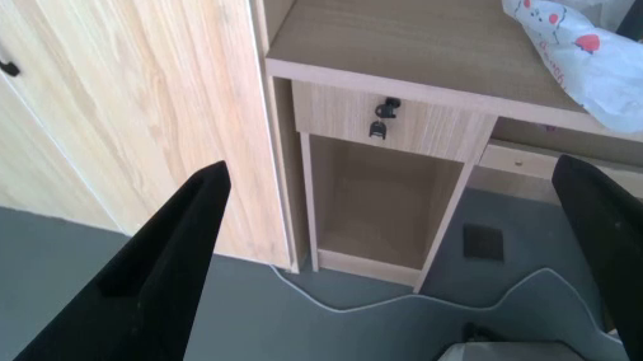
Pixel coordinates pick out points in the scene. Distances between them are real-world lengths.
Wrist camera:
The direct distance between the spot at (323, 240) and the spot at (285, 131) works out to 15.8 inches.
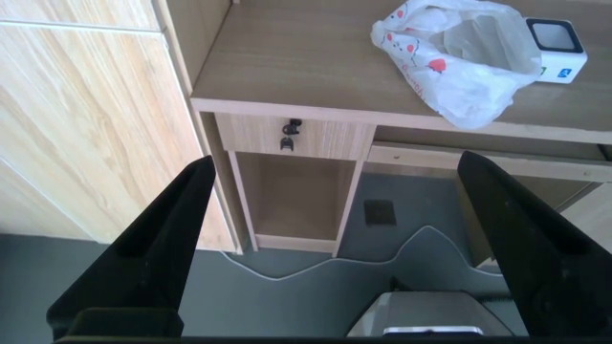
The direct distance between the spot at (403, 123) and the spot at (240, 164) works out to 14.2 inches.
